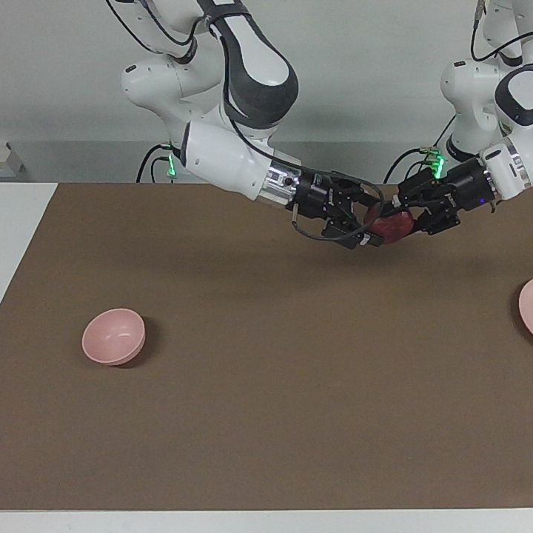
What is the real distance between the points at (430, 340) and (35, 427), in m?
0.788
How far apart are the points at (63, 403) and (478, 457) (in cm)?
79.0
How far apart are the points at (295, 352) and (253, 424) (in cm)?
16.5
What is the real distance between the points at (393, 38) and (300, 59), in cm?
33.1
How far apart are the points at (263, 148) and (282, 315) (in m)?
0.418
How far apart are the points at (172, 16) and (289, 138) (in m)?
1.210
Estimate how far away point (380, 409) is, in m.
0.878
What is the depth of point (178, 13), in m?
0.707
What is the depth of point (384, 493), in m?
0.790
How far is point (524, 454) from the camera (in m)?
0.829
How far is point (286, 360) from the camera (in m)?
0.936
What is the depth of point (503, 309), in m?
1.008
